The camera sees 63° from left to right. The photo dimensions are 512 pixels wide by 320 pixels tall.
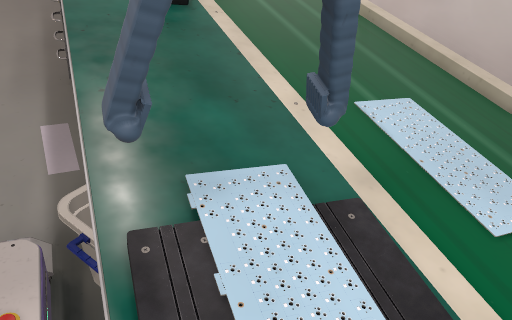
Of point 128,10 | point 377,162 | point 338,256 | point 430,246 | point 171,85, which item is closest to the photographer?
point 128,10

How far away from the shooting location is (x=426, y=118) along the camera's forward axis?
72.5cm

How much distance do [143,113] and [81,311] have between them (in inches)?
38.92

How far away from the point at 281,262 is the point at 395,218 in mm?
179

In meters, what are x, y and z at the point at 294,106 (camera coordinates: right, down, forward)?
(0.062, -0.086, 0.678)

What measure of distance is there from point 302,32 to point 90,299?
35.95 inches

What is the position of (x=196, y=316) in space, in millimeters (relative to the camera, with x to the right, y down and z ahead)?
(-49, 128, 344)

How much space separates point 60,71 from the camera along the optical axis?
2154 mm

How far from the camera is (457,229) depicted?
512 millimetres

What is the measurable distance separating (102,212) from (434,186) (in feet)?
1.40

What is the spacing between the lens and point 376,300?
380 millimetres

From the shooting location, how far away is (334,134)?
62.8 centimetres

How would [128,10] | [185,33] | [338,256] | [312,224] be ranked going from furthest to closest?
[185,33] > [312,224] > [338,256] > [128,10]

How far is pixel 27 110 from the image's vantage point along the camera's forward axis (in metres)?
1.84

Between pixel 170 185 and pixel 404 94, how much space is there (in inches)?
20.29

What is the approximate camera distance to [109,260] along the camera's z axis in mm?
390

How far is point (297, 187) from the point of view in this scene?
48.2 cm

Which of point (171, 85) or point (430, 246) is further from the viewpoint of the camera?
point (171, 85)

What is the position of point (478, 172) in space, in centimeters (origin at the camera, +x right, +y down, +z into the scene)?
(32.4, 1.8, 61.4)

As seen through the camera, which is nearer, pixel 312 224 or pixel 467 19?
pixel 312 224

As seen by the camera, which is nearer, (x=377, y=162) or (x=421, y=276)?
(x=421, y=276)

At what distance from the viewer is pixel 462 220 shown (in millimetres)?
527

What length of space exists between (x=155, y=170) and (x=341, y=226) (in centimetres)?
22.5
